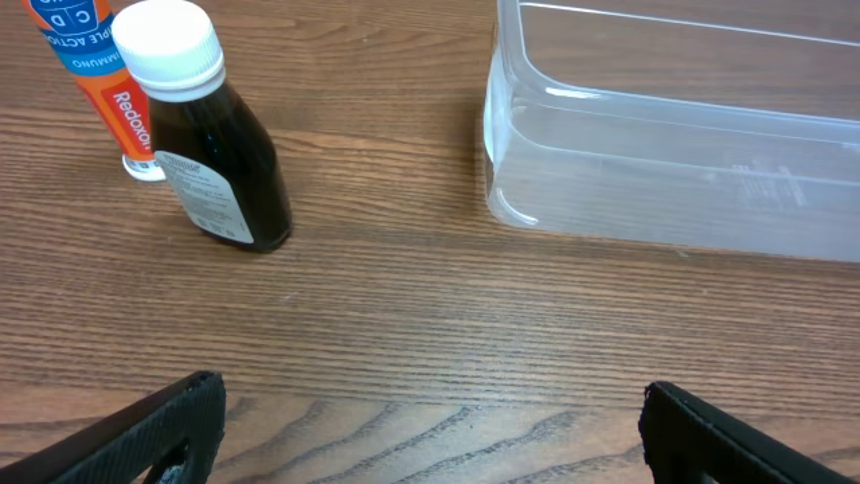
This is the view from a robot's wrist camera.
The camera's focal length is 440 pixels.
The planar move that aligns the end effector with the white cap @ <169, 49> is eight centimetres left and seven centimetres up.
Measured from the fingertips, the orange tube @ <102, 81> is twenty centimetres away.
The estimated depth of the white cap @ <169, 49> from the camera is fourteen centimetres.
